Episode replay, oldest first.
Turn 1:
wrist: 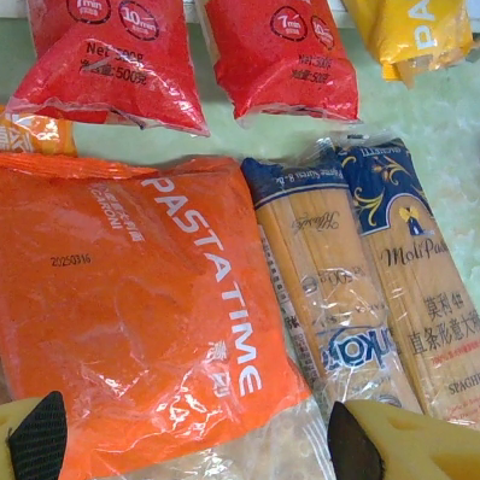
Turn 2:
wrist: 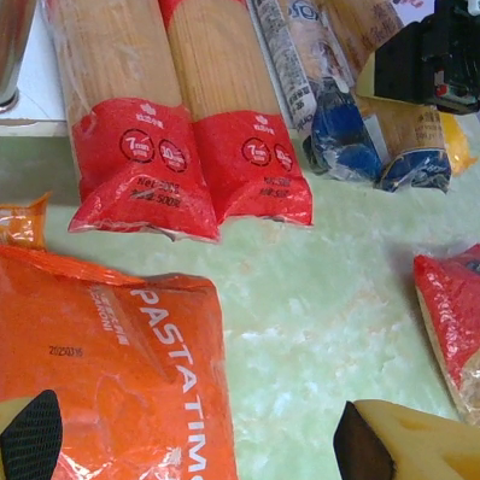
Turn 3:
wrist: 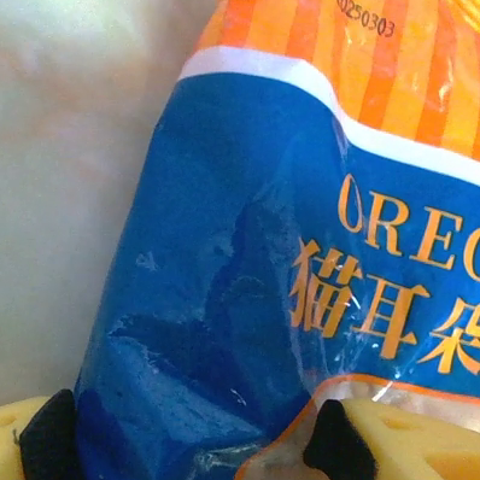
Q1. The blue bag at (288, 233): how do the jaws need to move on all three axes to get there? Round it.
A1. It needs 2 centimetres right, 3 centimetres up and 0 centimetres forward.

